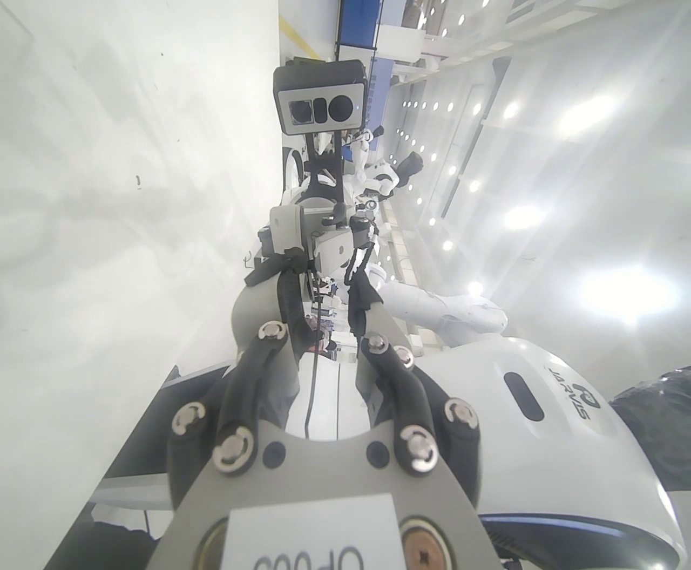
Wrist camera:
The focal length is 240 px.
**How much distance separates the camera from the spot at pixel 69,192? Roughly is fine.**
0.17 meters

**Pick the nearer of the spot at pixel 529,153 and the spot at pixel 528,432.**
the spot at pixel 528,432

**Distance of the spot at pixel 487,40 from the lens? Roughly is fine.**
4.53 meters

